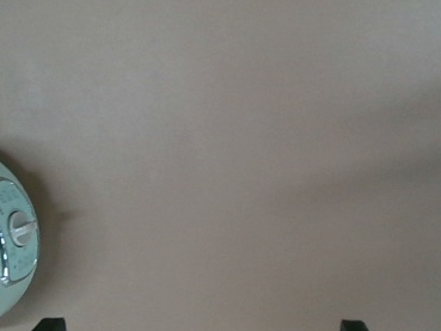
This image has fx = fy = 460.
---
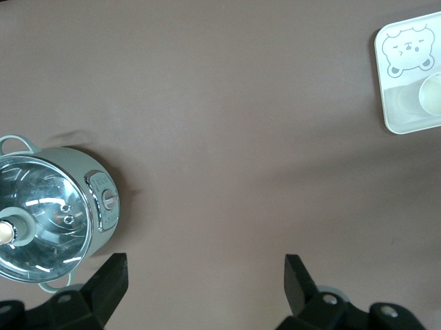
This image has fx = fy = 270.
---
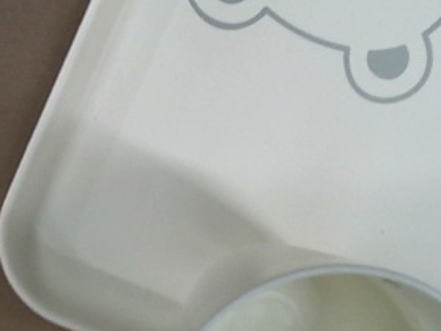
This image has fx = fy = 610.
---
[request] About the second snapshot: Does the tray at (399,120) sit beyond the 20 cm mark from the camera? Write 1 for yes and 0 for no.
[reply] 1
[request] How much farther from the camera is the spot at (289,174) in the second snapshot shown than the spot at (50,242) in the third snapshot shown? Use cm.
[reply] 37.0 cm
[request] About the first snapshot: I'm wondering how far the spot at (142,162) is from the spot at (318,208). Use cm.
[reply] about 23.3 cm
